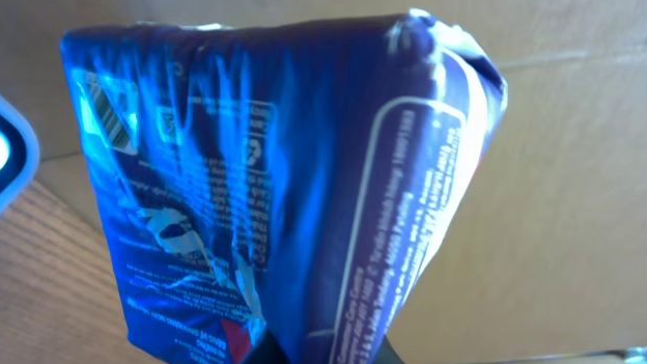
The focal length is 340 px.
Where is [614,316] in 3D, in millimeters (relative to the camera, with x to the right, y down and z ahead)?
(442, 205, 508)

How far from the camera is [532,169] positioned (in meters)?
0.28

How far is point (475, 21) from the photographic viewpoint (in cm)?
19.3

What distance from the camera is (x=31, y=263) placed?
219mm

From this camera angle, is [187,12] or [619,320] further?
[619,320]

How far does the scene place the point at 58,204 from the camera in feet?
0.81

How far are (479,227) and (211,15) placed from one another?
29.5 centimetres

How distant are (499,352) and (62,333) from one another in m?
0.63

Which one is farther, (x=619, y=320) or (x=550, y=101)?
(x=619, y=320)

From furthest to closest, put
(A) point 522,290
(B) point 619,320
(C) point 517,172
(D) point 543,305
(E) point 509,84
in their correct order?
1. (B) point 619,320
2. (D) point 543,305
3. (A) point 522,290
4. (C) point 517,172
5. (E) point 509,84

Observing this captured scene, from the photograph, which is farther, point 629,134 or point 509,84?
point 629,134

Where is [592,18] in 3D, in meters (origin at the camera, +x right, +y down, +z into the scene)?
(0.159, -0.097, 0.196)

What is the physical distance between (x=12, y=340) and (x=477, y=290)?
1.454 ft

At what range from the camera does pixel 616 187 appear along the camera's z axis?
304mm

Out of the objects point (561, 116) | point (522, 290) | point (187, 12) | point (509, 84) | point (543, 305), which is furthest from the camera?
point (543, 305)

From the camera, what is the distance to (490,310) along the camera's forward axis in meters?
0.47

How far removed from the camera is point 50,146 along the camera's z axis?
233 millimetres

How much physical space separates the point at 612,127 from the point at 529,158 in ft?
0.20

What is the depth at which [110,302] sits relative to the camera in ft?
0.91

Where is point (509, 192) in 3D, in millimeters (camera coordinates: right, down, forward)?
(166, 9, 298)

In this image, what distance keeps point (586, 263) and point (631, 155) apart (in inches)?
6.91

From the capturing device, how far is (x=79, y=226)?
10.25 inches

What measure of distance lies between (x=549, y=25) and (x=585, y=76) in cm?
5.4
